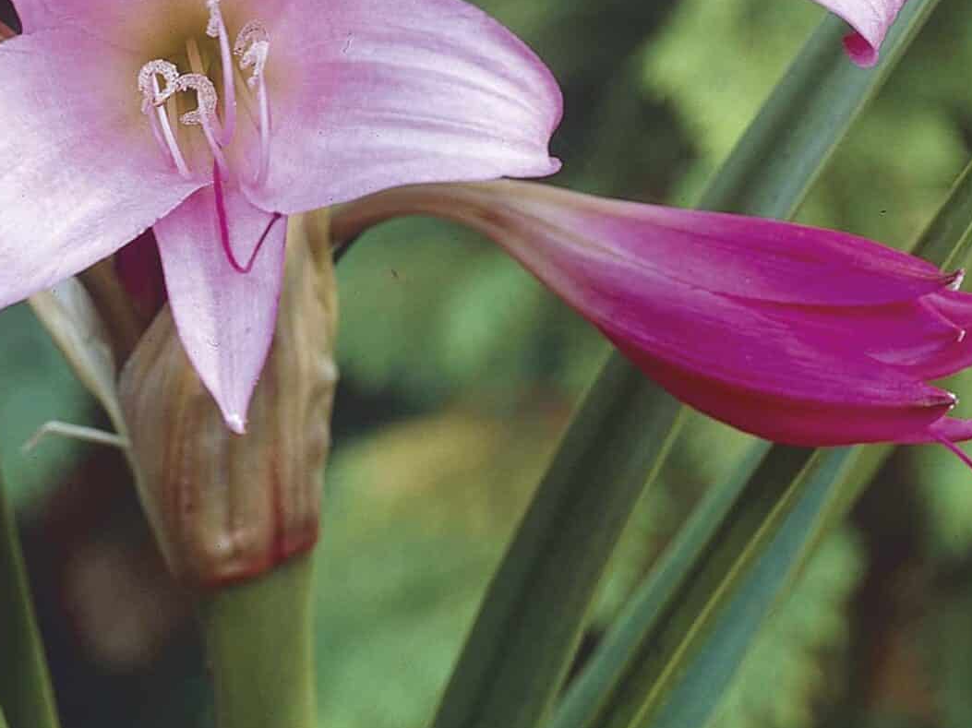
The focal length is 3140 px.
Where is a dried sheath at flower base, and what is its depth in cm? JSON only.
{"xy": [223, 467], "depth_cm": 39.8}
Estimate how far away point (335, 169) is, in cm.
35.0
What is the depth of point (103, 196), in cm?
34.9
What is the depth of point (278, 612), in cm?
41.4
